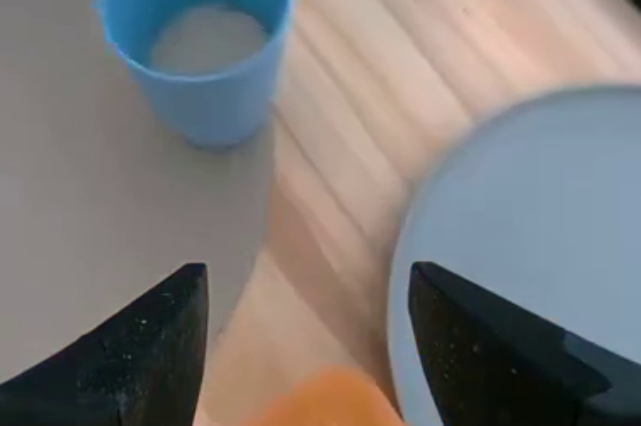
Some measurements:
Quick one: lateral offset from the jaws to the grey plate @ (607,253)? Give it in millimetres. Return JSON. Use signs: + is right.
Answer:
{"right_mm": 178}
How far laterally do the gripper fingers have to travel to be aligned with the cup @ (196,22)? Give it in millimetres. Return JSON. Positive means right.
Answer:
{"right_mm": -52}
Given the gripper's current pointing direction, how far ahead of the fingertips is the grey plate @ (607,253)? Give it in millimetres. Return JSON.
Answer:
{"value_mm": 173}
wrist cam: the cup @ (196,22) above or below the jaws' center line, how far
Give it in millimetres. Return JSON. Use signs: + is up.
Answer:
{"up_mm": 32}
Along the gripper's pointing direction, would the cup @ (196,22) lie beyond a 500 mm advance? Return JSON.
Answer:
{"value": false}
